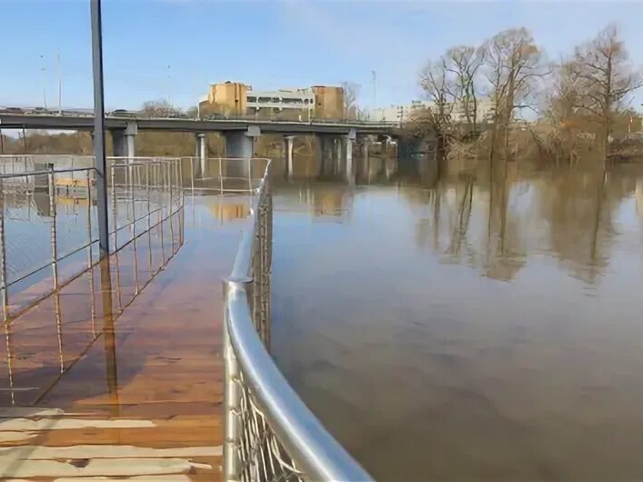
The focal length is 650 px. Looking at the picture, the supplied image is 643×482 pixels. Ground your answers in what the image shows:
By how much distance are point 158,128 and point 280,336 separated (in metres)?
51.6

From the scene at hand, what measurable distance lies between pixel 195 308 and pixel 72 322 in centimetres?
100

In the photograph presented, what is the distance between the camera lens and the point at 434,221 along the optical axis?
15.5 meters

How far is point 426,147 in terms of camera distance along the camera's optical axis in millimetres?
67858

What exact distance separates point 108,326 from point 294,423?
4230 millimetres

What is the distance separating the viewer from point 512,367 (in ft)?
17.9

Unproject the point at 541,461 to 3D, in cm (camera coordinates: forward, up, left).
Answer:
(402, -136, -136)

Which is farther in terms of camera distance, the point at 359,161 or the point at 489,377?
the point at 359,161

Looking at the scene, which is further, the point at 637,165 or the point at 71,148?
the point at 71,148

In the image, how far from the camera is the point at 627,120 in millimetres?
52652

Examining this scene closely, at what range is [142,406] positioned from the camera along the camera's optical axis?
131 inches

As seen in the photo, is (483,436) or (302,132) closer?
(483,436)

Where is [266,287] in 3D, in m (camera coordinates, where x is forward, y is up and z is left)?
(4.19, -0.30, 0.36)

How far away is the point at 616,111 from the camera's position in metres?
51.4

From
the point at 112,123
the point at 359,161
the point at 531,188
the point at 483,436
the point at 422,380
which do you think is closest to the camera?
the point at 483,436

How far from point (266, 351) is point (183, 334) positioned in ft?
11.9

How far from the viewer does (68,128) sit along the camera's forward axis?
48.6 m

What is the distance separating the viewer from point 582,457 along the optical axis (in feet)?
13.4

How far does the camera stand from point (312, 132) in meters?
62.2

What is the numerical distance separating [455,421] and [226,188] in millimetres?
17671

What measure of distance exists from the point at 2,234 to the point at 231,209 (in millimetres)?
9434

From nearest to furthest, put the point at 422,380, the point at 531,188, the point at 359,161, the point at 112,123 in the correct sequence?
1. the point at 422,380
2. the point at 531,188
3. the point at 112,123
4. the point at 359,161

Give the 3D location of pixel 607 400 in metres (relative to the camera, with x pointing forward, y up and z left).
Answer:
(4.90, -1.20, -2.14)
